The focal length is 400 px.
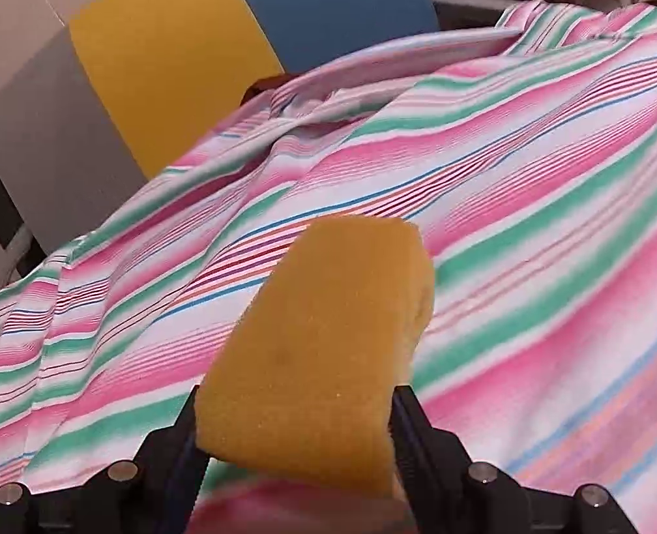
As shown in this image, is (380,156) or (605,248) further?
(380,156)

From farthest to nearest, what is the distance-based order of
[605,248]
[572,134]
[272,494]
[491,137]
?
[491,137] > [572,134] > [605,248] > [272,494]

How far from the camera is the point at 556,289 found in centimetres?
15.6

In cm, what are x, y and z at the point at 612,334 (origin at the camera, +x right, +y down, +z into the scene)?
(11.1, 2.4, 12.6)

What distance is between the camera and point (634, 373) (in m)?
0.11

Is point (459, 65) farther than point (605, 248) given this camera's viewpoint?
Yes

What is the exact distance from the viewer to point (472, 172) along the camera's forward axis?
23.2cm

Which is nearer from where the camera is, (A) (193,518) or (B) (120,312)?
(A) (193,518)

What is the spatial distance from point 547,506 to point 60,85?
1026 millimetres

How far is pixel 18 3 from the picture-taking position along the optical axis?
0.69 metres

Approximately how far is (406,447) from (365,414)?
14mm

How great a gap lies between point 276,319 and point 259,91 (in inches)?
20.56

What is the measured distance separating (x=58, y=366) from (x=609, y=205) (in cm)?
38.7

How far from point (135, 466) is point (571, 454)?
12.9cm

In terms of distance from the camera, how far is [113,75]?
70.5 cm

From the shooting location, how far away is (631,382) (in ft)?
0.36

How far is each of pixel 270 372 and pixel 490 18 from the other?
760 millimetres

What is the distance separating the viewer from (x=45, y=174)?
0.78m

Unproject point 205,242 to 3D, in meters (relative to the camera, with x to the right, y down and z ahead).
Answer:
(-0.091, -0.018, 0.286)

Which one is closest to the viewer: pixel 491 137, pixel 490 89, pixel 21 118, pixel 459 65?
pixel 491 137

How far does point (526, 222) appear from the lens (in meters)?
0.19

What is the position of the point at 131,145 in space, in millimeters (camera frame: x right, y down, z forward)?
(-428, -275, 779)

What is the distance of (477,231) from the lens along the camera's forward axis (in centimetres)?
19.6
